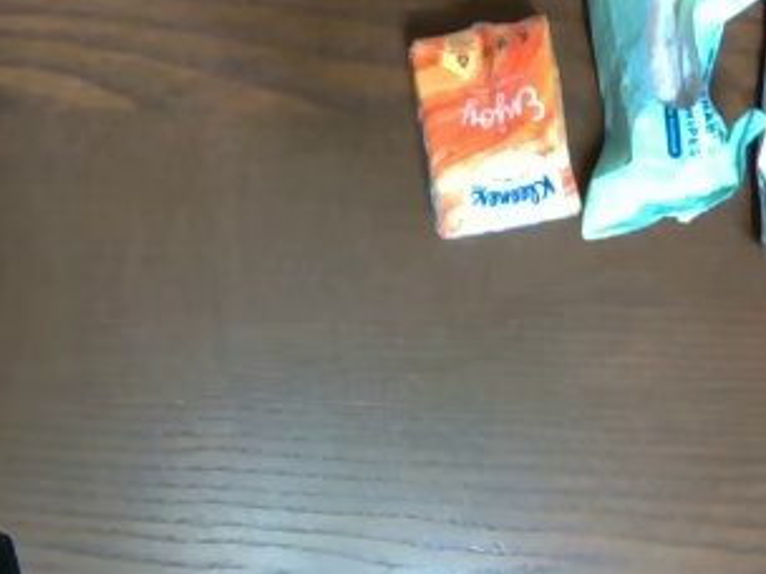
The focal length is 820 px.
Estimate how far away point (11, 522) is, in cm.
32.0
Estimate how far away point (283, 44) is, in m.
0.320
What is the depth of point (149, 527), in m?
0.322
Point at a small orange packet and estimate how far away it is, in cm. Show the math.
Location: (485, 66)
Edges: (477, 26), (510, 227)
Apparent span = √((510 − 477)² + (227 − 26)²) = 204 px
True span ≈ 7.5 cm
Depth = focal length × true span ÷ apparent span = 820 × 7.5 ÷ 204 = 30.1 cm
